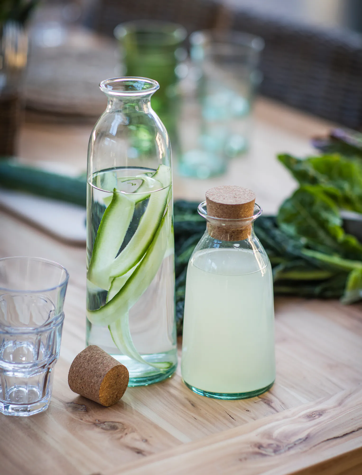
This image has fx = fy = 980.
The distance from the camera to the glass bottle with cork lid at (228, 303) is 85 cm.
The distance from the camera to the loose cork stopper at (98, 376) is 85 cm.
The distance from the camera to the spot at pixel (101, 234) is 85 cm.
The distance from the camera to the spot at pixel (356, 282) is 105 cm.
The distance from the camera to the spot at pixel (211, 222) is 85 cm.
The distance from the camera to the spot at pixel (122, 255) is 85 cm.
